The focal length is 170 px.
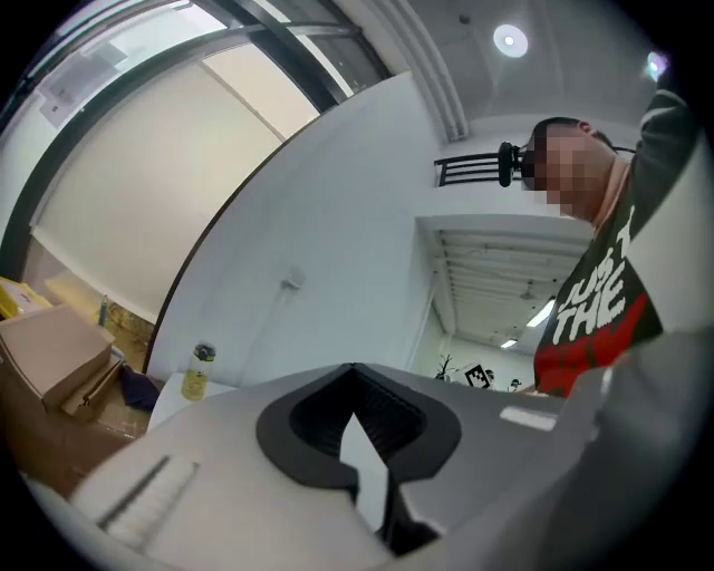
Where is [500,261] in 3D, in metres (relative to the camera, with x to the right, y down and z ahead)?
(1.890, -0.288, 1.783)

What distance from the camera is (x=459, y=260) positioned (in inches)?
85.81

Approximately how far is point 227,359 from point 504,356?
616.7 cm

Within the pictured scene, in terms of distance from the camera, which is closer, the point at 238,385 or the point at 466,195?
the point at 238,385

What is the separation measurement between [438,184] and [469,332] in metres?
4.410

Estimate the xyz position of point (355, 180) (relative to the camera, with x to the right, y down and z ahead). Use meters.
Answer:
(0.002, -0.599, 0.882)

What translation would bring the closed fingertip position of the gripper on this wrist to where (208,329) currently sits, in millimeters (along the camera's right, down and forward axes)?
(-502, 102, 340)

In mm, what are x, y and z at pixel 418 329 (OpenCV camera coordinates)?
(826, 596, 2059)

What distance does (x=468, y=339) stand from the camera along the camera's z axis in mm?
4584

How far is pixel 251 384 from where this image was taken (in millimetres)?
574

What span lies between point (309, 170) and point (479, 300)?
11.229 feet

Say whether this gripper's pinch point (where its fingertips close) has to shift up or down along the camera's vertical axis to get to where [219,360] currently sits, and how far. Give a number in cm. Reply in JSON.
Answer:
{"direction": "down", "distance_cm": 22.6}

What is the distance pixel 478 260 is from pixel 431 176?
1.277 m

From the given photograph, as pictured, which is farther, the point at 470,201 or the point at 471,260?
the point at 471,260

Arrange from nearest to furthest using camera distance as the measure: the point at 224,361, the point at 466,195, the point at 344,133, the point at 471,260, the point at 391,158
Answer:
the point at 224,361, the point at 344,133, the point at 391,158, the point at 466,195, the point at 471,260

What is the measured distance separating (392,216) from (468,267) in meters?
1.696

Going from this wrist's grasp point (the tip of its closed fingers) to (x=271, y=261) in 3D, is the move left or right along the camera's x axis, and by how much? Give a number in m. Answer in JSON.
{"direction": "left", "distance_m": 0.328}

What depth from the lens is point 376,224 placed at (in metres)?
1.087

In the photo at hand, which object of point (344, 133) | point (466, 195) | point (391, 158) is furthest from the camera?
point (466, 195)

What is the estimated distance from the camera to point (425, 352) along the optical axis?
3033mm

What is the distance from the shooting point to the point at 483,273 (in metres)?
2.132

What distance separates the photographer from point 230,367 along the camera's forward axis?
1.676 feet

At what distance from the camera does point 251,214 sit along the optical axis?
511mm

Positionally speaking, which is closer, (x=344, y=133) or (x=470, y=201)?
(x=344, y=133)

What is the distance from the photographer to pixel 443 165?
1.899 m

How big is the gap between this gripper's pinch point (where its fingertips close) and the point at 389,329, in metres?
1.390

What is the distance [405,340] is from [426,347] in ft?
5.416
